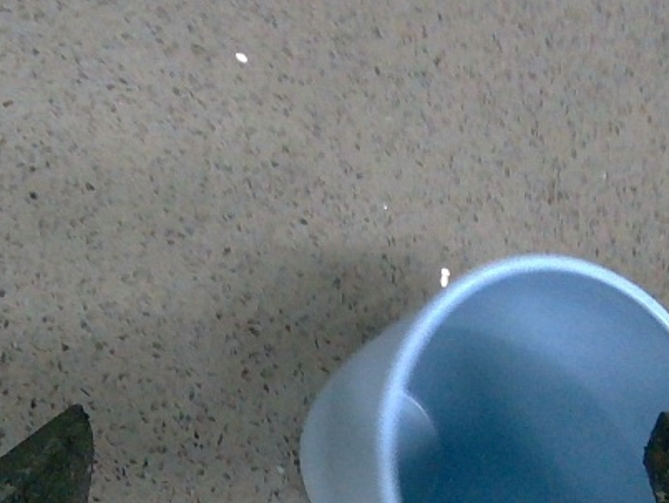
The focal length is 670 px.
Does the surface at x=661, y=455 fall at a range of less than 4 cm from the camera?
no
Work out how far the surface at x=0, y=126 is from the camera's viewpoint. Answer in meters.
~0.219 m
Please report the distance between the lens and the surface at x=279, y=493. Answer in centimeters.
~20.6 cm
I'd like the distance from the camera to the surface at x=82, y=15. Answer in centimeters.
~24.0 cm
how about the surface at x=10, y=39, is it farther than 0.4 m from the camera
no
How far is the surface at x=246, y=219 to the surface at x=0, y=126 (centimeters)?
~8.7 cm
